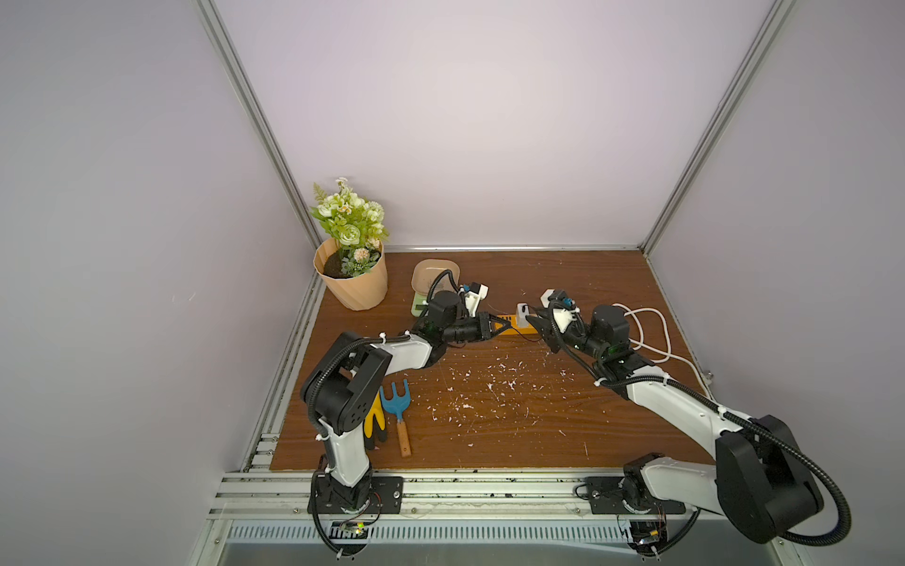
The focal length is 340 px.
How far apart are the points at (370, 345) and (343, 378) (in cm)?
6.3
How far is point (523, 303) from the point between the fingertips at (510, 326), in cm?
11.9
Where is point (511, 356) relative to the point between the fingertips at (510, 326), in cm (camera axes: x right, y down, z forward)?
1.6, 10.0, 9.9
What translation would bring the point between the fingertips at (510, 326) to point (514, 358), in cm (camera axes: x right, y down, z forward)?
2.4, 10.5, 9.8
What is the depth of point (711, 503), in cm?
49.8
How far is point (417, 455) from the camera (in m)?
0.81
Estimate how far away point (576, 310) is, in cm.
67.6
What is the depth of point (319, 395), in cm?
50.1
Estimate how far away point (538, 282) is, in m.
1.15
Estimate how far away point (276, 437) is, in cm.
85.4
